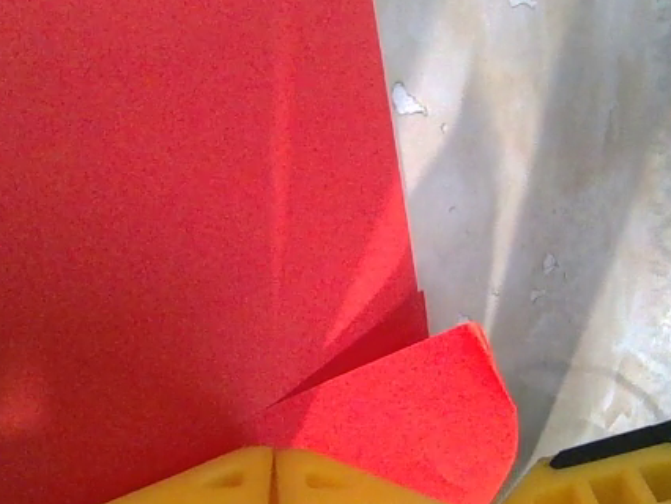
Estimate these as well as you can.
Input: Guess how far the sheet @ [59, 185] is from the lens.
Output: ~6.8 cm
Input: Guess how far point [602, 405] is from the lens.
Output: ~22.9 cm
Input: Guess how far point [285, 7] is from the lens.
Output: ~9.2 cm
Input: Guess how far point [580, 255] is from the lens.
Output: ~19.8 cm
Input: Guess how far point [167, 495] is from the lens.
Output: ~7.3 cm
